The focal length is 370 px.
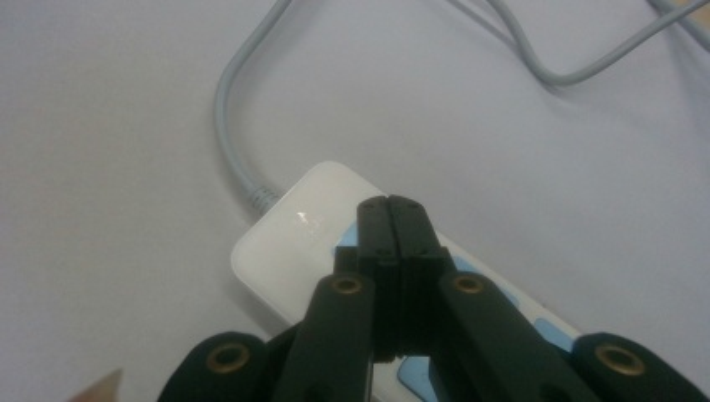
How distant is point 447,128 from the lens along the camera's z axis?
22.6cm

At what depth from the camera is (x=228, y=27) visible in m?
0.245

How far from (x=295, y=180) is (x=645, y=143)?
22.7cm

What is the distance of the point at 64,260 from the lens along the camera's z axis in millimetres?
172

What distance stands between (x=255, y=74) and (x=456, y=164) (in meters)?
0.136

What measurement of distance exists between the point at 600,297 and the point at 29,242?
288 millimetres

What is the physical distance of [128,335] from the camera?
0.161m

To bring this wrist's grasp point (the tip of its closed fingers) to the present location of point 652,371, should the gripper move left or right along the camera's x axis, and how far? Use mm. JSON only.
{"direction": "right", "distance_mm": 34}

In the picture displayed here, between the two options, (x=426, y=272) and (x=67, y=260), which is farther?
(x=67, y=260)

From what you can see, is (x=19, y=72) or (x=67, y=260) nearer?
(x=67, y=260)

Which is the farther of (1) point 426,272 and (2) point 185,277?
(2) point 185,277

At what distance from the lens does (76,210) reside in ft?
0.600

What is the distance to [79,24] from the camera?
236 mm

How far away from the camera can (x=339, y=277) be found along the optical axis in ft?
0.245

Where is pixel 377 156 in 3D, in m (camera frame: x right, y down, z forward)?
(0.014, -0.026, 0.212)

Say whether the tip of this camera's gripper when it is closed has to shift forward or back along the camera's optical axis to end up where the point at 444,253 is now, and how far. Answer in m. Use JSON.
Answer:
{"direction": "back", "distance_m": 0.031}

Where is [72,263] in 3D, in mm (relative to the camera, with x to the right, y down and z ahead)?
(-134, 30, 172)

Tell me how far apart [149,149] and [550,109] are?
24.8 centimetres

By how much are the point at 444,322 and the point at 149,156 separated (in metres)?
0.190

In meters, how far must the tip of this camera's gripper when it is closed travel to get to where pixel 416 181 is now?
0.100

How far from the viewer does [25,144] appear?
19.6cm

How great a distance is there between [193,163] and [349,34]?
0.450 ft

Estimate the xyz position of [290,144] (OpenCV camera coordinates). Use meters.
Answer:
(-0.037, -0.032, 0.210)

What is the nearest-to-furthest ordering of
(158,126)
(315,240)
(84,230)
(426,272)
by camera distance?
(426,272)
(315,240)
(84,230)
(158,126)

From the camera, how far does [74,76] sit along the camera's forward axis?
0.715ft

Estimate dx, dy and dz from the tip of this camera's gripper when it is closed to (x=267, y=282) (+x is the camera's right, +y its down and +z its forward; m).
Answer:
(-0.044, 0.026, 0.035)

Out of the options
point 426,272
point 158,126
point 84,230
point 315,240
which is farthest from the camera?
point 158,126
